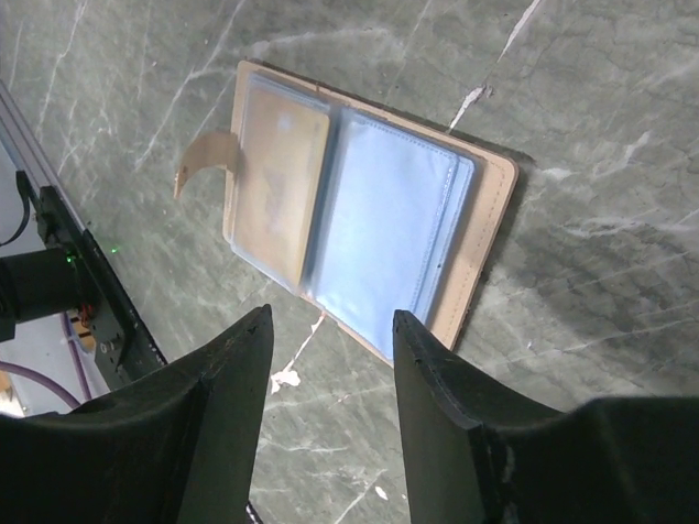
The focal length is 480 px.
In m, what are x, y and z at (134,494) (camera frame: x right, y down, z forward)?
(-0.026, 0.028, 0.056)

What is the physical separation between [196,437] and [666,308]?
0.459 ft

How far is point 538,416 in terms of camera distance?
0.225 ft

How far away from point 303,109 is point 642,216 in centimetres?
13.9

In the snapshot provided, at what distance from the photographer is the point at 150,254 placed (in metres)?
0.373

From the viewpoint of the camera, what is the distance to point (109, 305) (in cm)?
42.5

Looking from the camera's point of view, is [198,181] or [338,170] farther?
[198,181]

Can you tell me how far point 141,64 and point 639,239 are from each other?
31.6 cm

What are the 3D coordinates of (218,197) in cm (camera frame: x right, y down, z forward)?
(-8.1, -4.0, 29.3)

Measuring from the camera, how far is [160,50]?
0.302m

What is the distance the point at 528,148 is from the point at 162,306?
1.021ft

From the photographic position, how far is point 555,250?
16.4cm

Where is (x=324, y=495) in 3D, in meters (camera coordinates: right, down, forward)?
(-0.015, 0.139, 0.285)

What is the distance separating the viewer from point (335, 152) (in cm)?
20.9

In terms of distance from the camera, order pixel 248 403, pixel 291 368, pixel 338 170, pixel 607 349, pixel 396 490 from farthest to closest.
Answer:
pixel 291 368
pixel 396 490
pixel 338 170
pixel 607 349
pixel 248 403

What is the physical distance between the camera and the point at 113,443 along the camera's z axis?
1.95 inches

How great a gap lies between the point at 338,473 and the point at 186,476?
0.721 ft

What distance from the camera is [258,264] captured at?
26.8 cm

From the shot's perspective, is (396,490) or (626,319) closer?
(626,319)

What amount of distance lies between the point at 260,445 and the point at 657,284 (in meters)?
0.262

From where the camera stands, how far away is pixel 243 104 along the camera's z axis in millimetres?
241

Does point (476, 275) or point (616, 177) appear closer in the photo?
point (616, 177)

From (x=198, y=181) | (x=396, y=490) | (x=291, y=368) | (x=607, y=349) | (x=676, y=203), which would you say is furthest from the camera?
(x=198, y=181)
